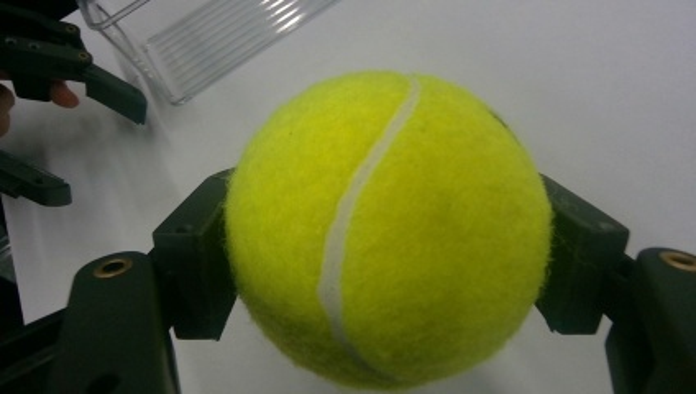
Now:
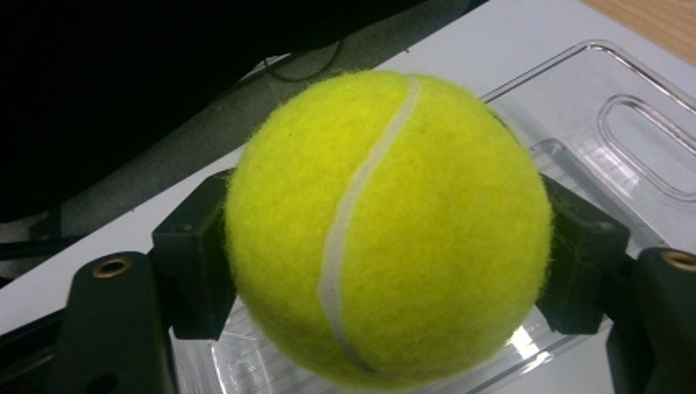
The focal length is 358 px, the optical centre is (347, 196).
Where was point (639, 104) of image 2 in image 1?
out of view
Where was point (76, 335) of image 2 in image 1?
on the gripper
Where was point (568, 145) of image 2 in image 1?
out of view
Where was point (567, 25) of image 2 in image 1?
out of view
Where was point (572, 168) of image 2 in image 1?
out of view
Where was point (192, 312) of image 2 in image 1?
on the gripper
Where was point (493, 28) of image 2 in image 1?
out of view
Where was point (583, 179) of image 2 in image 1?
out of view
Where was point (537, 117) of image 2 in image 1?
out of view
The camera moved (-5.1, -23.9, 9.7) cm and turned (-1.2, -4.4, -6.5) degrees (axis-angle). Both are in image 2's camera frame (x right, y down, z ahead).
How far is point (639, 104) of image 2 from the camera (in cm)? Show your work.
Match in image 1: out of view, so can't triangulate
Estimated depth ≈ 15.9 cm
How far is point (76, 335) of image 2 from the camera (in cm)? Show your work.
Match in image 1: it moves with the camera, so can't triangulate
Estimated depth ≈ 5.4 cm
